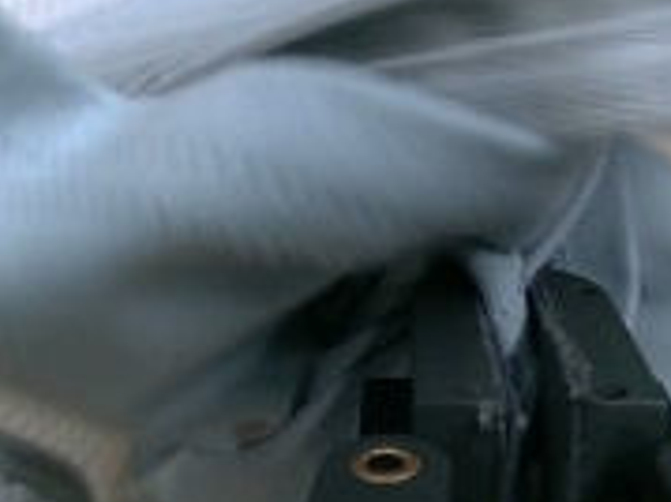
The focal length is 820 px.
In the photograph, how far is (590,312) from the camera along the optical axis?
90mm

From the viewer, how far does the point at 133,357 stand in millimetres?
89

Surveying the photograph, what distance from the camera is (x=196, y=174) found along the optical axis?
80 millimetres

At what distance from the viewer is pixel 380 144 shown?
0.08 metres

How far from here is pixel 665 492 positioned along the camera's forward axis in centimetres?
6.3

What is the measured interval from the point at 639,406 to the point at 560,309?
0.067 feet

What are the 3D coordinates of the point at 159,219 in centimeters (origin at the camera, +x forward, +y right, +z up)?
(8.1, -1.7, 0.3)

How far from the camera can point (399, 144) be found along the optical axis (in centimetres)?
8.0

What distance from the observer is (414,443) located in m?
0.07

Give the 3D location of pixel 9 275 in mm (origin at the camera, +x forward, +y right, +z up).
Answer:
(84, -32, -3)

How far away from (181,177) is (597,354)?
4.5cm

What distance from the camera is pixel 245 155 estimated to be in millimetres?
79

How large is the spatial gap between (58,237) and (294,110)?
0.03 m

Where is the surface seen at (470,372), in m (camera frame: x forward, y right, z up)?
(0.079, 0.013, -0.012)

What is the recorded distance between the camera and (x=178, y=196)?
0.263 ft
